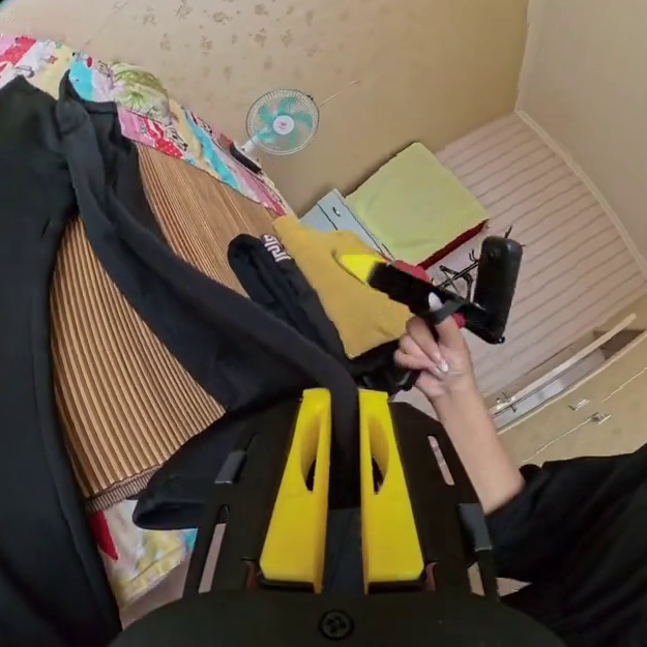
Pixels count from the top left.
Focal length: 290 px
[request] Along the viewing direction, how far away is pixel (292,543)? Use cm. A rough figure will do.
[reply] 6 cm
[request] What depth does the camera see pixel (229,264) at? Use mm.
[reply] 680 mm
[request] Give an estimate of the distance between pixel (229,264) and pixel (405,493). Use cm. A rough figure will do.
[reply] 68 cm
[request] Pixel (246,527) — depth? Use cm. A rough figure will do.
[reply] 6 cm
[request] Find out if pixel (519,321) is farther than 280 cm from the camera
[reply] No
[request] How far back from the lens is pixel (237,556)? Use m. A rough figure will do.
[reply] 0.05 m
